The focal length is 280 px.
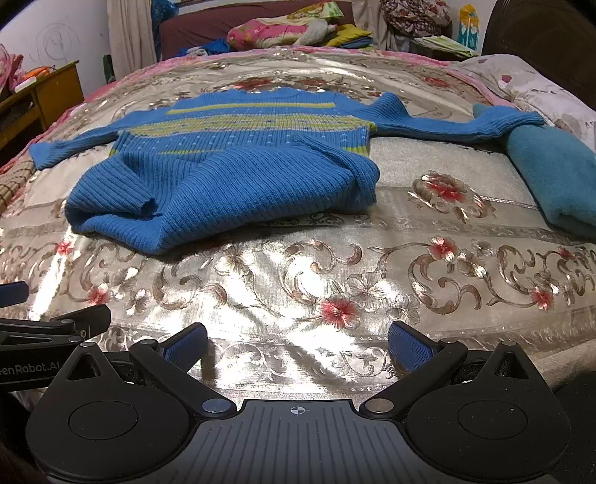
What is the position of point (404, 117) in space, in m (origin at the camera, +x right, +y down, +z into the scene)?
(0.156, -0.207, 0.353)

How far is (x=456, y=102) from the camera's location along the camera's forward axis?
1.785 ft

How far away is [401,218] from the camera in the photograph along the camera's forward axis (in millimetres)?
227

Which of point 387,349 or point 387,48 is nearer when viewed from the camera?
point 387,349

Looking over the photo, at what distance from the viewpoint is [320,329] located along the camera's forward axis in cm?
16.4

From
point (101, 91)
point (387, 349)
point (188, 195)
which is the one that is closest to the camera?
point (387, 349)

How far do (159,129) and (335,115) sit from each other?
0.827 feet

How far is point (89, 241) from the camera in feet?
0.716

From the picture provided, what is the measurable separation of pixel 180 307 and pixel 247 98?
0.392 meters

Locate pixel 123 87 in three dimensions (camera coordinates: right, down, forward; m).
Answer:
(-0.661, -0.643, 0.749)

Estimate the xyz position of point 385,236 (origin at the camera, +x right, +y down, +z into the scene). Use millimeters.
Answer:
(69, -17, 213)

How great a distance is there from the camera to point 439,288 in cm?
18.2

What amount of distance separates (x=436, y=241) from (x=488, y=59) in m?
0.939

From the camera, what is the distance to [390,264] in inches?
7.70

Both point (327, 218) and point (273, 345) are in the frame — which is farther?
point (327, 218)

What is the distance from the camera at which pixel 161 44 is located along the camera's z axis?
164.2cm

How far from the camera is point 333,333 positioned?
0.532 feet

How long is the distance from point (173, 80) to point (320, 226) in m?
0.731

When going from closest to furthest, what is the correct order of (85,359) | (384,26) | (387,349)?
(85,359) → (387,349) → (384,26)

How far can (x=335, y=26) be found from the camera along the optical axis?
1341 millimetres

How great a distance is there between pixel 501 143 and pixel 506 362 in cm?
42.1

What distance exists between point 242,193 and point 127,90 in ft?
2.992

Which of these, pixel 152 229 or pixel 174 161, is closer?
pixel 152 229
